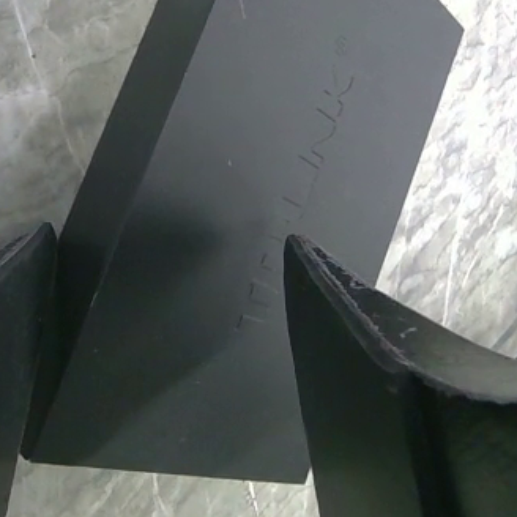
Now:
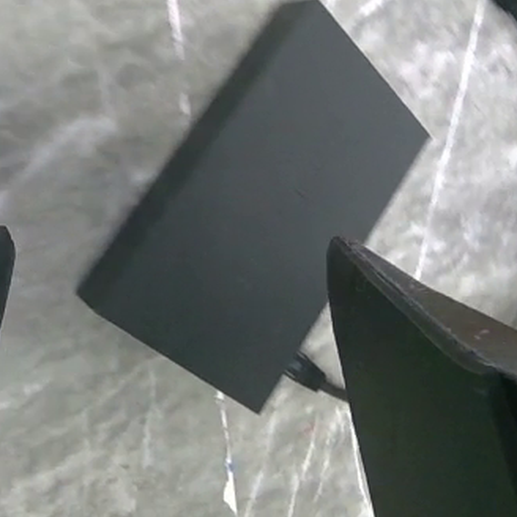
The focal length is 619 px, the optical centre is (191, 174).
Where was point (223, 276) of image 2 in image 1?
[251, 315]
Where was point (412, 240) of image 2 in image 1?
[449, 200]
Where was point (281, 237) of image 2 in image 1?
[323, 238]
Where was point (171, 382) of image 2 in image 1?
hidden
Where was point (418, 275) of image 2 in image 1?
[456, 242]
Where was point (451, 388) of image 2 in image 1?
on the gripper
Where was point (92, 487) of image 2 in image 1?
out of view
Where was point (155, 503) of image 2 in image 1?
out of view
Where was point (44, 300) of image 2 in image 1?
out of view
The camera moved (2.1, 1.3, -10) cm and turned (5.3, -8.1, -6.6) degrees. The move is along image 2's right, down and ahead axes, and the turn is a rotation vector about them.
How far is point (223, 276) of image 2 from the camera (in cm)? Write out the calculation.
In image 1: (251, 315)
Lens distortion: small
With the camera's turn undone = (251, 315) rotated by (-5.3, 8.1, 6.6) degrees = (323, 392)
Disparity in y = 392 - 276 = 116 px
Pixels from centre = 392 - 174 = 218 px
Depth = (focal length * move down - pixels from centre * move ahead) / disparity = (619 * 1.3 - 218 * (-10)) / 116 = (804.7 - (-2180)) / 116 = 2984.7 / 116 = 25.7 cm
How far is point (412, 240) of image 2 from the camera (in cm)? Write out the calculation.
In image 1: (449, 200)
Lens distortion: small
With the camera's turn undone = (449, 200) rotated by (-5.3, 8.1, 6.6) degrees = (554, 299)
Disparity in x = 554 - 412 = 142 px
Pixels from centre = 554 - 191 = 363 px
Depth = (focal length * move right - pixels from centre * move ahead) / disparity = (619 * 2.1 - 363 * (-10)) / 142 = (1299.9 - (-3630)) / 142 = 4929.9 / 142 = 34.7 cm
